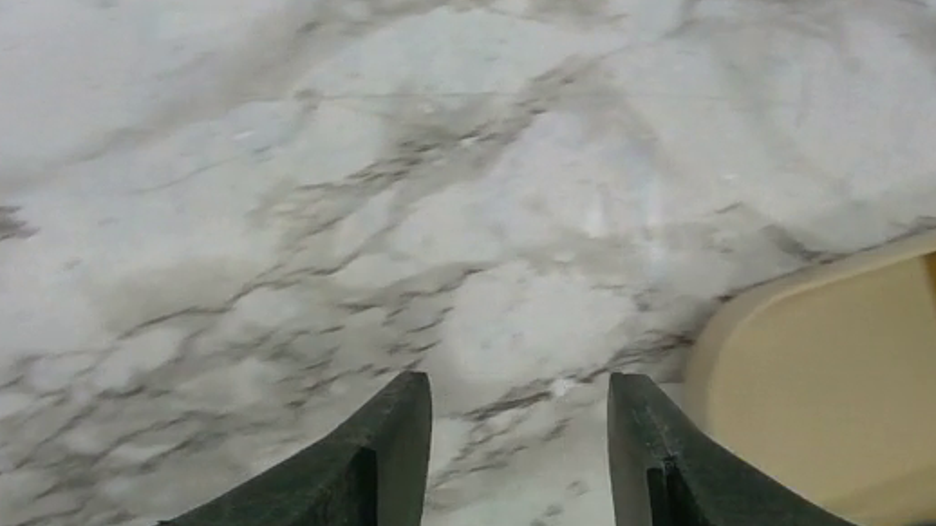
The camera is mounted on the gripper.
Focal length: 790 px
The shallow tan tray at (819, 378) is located 17 centimetres from the end effector's fingertips.
